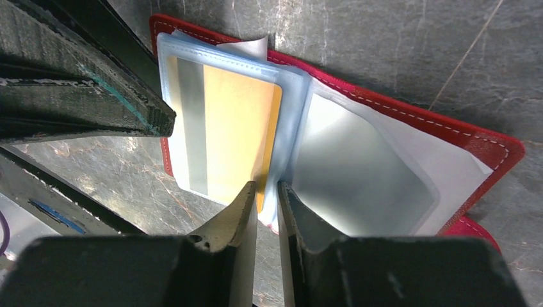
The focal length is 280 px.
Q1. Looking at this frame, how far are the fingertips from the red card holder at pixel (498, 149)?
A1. About 99mm.

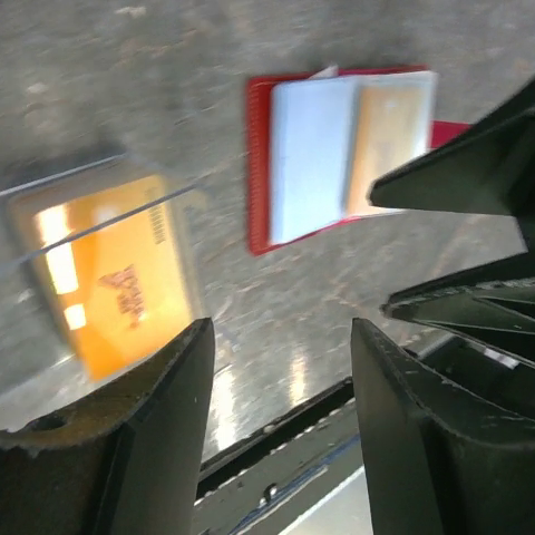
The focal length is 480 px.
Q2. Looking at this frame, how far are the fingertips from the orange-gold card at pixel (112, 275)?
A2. About 96mm.

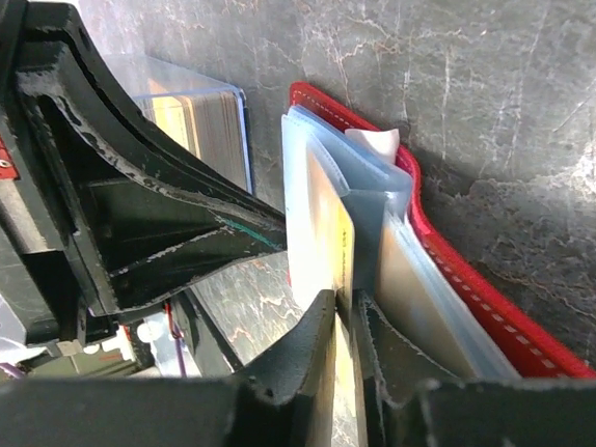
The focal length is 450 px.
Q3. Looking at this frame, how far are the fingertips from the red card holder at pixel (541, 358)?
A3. About 70mm.

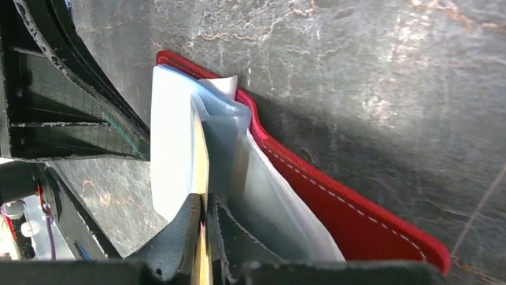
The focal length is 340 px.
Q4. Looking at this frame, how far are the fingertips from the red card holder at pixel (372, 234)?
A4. About 68mm.

